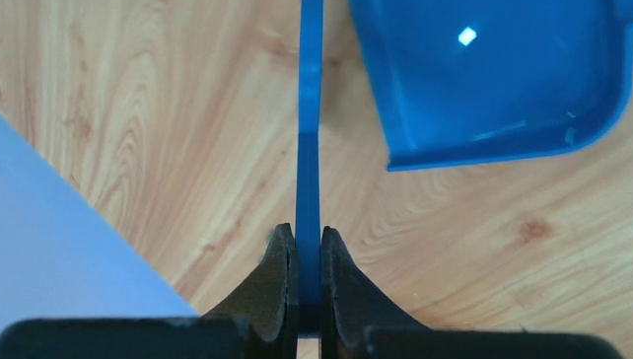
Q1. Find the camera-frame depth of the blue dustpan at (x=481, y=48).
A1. 19.6cm

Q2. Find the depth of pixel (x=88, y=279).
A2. 47.8cm

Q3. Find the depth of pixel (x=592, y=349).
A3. 3.2cm

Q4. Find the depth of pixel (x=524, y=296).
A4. 24.7cm

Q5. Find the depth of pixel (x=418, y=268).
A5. 27.8cm

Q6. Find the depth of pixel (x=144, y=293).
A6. 49.3cm

